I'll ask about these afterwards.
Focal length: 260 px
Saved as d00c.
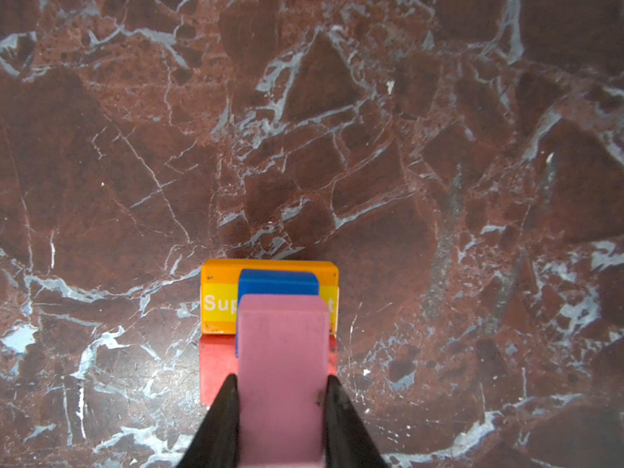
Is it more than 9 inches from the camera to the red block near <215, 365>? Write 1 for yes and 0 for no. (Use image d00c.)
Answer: 0
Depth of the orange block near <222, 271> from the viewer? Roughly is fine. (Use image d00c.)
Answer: 4 inches
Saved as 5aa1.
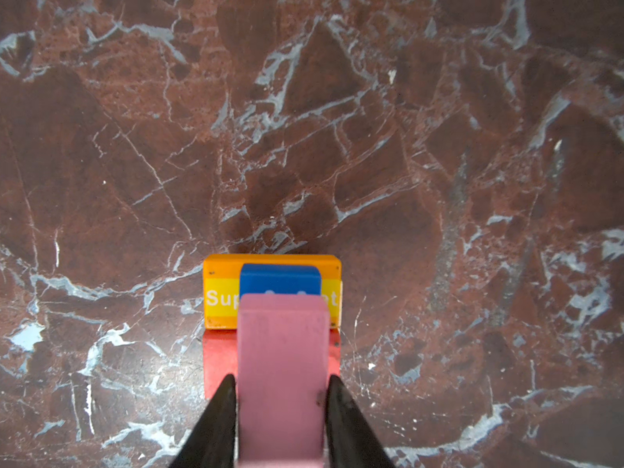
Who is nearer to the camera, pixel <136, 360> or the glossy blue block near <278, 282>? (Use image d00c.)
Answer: The glossy blue block near <278, 282>
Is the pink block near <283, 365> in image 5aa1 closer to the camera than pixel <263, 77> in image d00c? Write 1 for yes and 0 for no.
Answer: 1
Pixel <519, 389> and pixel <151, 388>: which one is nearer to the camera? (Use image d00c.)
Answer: Pixel <151, 388>
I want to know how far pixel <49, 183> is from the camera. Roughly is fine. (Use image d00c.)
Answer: 5 inches
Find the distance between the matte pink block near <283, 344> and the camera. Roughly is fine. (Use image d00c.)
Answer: 3 inches
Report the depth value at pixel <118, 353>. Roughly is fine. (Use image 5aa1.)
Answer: 6 inches
